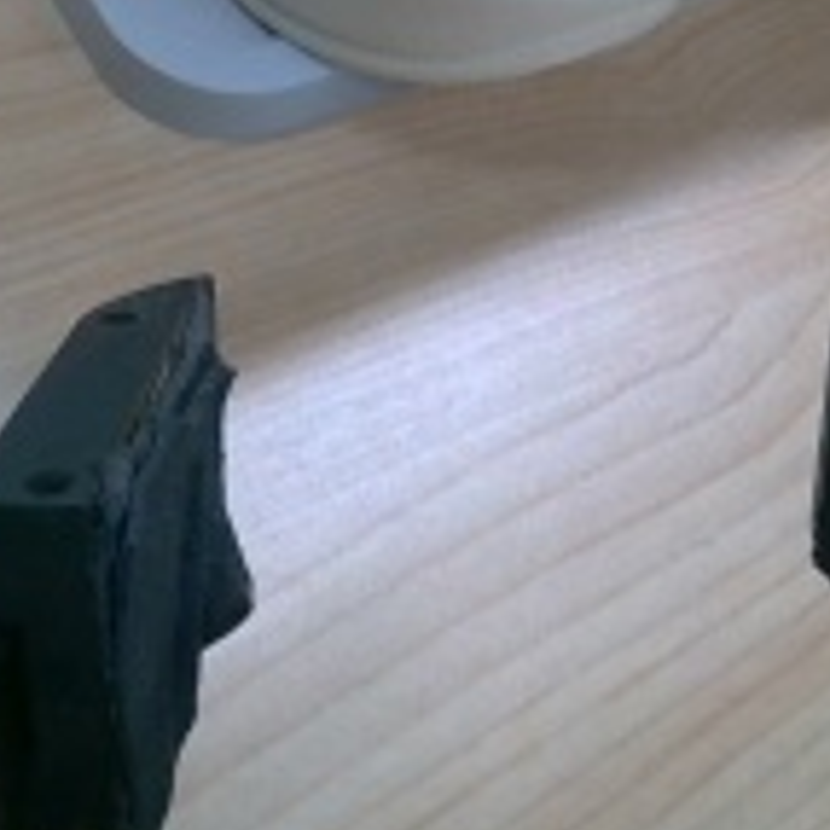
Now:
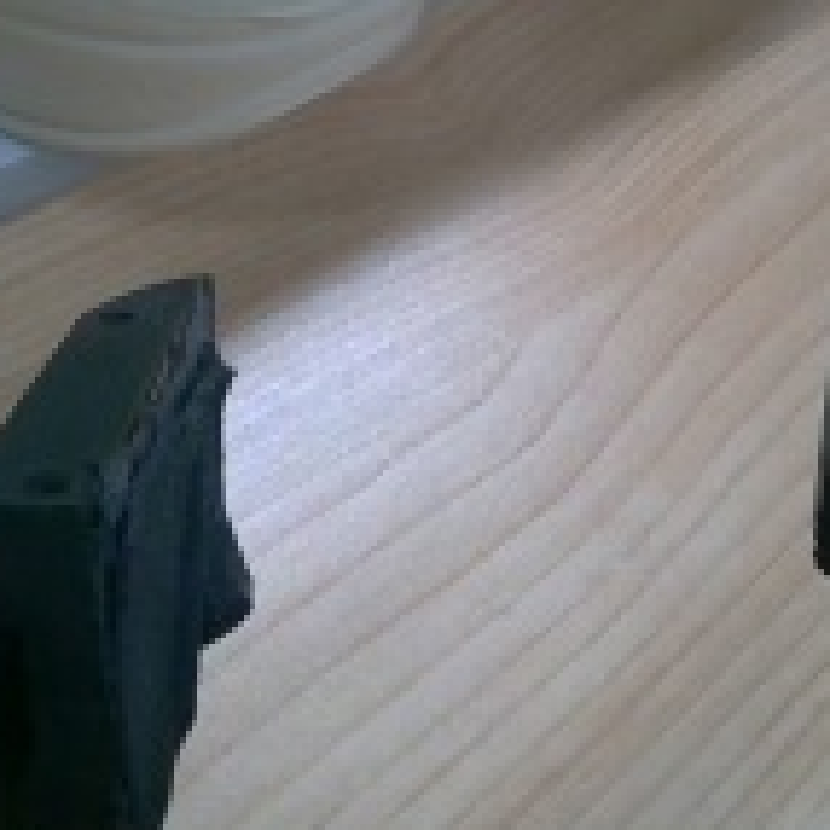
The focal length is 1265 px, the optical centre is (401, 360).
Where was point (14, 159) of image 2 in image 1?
[313, 76]
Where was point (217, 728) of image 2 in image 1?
[446, 603]
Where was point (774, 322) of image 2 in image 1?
out of view
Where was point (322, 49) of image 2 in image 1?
[613, 4]
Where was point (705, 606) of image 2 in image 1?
out of view
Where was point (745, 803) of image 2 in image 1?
out of view
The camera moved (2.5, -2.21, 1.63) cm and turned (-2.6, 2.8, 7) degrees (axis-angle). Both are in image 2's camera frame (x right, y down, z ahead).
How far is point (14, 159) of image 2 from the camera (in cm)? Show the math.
Same point in image 1: (313, 76)
Lens distortion: small
With the camera's turn undone = (313, 76) rotated by (2.6, -2.8, -7) degrees = (211, 30)
Parallax in x = 211 − 14 = 197 px
Pixels from centre = 211 − 401 = -190 px
Depth = (focal length × move right − pixels from centre × move ahead) / parallax = (1265 × 2.5 − (-190) × 1.63) / 197 = (3162.5 − (-309.7)) / 197 = 3472.2 / 197 = 17.6 cm
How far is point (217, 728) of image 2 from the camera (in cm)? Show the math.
Same point in image 1: (446, 603)
Lens distortion: small
With the camera's turn undone = (446, 603) rotated by (2.6, -2.8, -7) degrees = (410, 540)
Parallax in x = 410 − 217 = 193 px
Pixels from centre = 410 − 401 = 9 px
Depth = (focal length × move right − pixels from centre × move ahead) / parallax = (1265 × 2.5 − 9 × 1.63) / 193 = (3162.5 − 14.67) / 193 = 3147.83 / 193 = 16.3 cm
